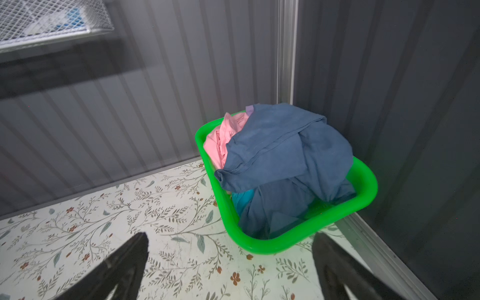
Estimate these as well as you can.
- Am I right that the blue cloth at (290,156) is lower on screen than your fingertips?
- no
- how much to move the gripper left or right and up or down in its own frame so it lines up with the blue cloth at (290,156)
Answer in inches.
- right by 4.7 in, then down by 3.1 in
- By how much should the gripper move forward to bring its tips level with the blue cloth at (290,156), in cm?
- 22.5 cm
